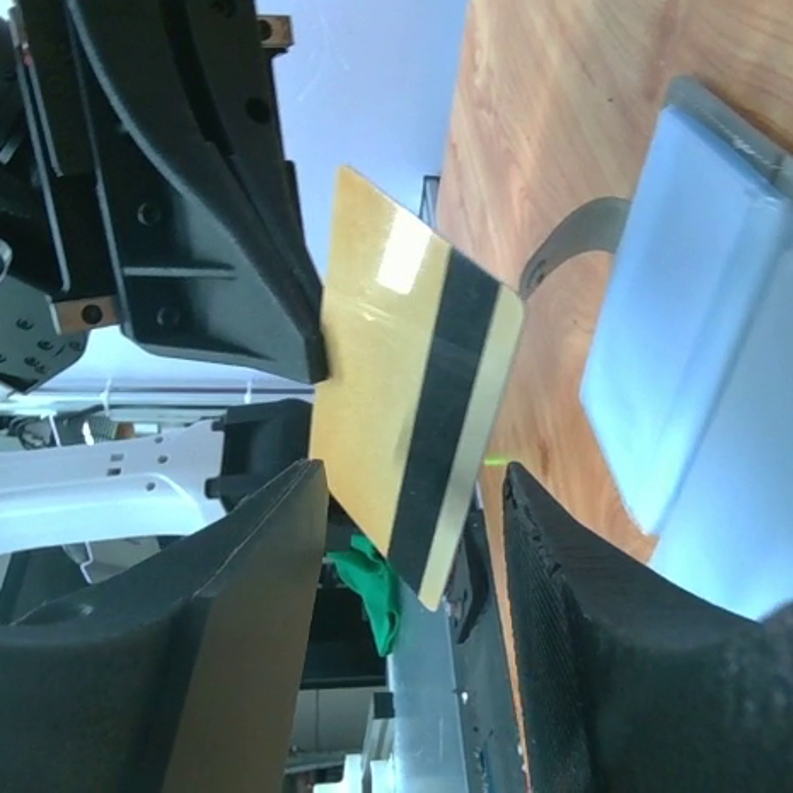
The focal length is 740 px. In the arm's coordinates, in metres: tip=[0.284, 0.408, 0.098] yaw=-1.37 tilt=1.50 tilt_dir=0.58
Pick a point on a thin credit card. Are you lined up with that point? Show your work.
Thin credit card: at (420, 314)
Spot straight below the gripper: (419, 476)
Gap right in the picture: about 0.023 m
Gap up in the picture: about 0.025 m
Picture right, in the arm's axes = (cos(yaw), sin(yaw)) = (cos(-1.37), sin(-1.37)) = (0.199, -0.980)
Picture up, in the arm's axes = (-sin(yaw), cos(yaw)) = (0.980, 0.199)
Move = gap right * picture right + gap up * picture up = 0.023 * (0.199, -0.980) + 0.025 * (0.980, 0.199) = (0.029, -0.018) m
New position = tip + move = (0.284, 0.408) + (0.029, -0.018) = (0.313, 0.390) m
Length of the move = sqrt(0.029^2 + (-0.018)^2) = 0.034 m
Lined up (within 0.02 m)? 0.034 >= 0.02, so no
